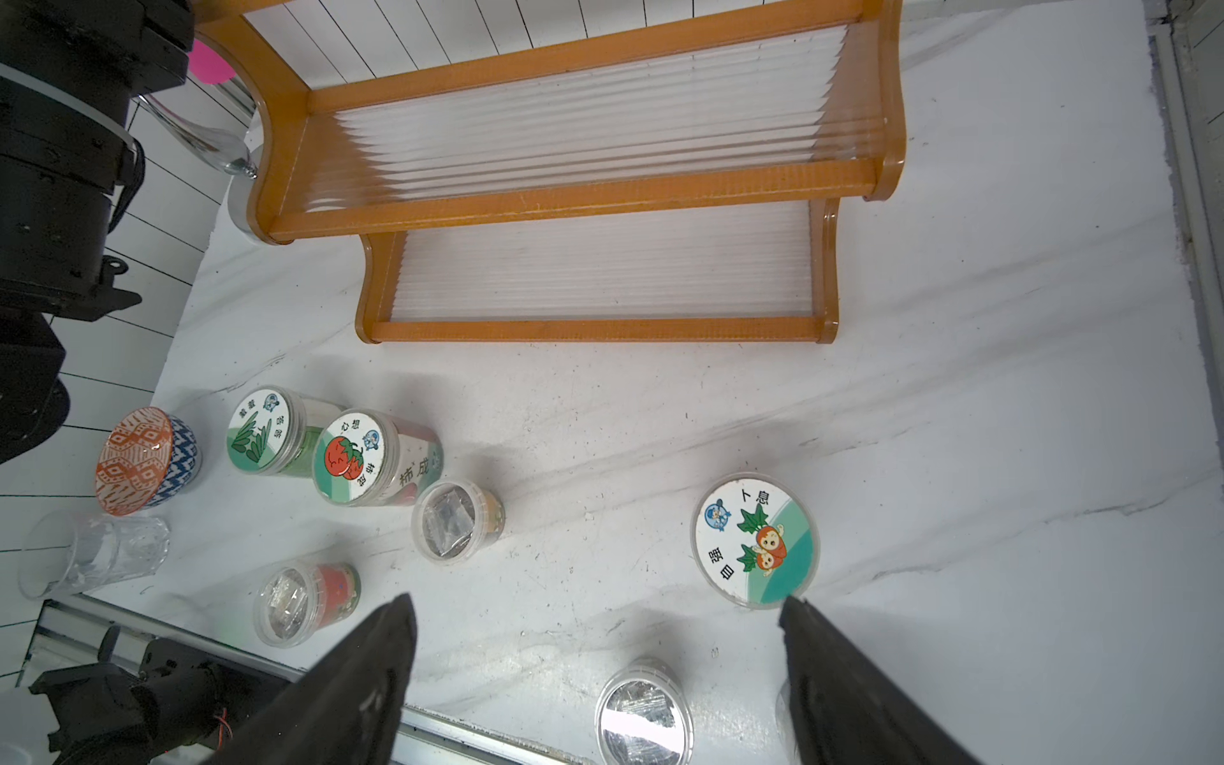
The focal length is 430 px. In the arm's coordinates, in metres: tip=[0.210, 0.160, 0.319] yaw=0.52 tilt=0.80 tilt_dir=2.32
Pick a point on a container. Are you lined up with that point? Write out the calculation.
Container: at (278, 421)
Where the gripper would land if lowered straight down: (676, 556)
Error right in the picture ~ -0.371 m
Error up in the picture ~ 0.111 m
Picture right, in the arm's axes = (cos(yaw), sin(yaw)) = (cos(0.52), sin(0.52)) = (0.868, 0.497)
Picture up, in the arm's axes = (-sin(yaw), cos(yaw)) = (-0.497, 0.868)
Move = error right * picture right + error up * picture up = -0.371 * (0.868, 0.497) + 0.111 * (-0.497, 0.868) = (-0.377, -0.088) m
New position = tip + move = (0.210, 0.160) + (-0.377, -0.088) = (-0.167, 0.072) m
Length of the move = sqrt((-0.377)**2 + (-0.088)**2) = 0.387 m
Lined up (within 0.02 m)? 0.387 >= 0.02, so no
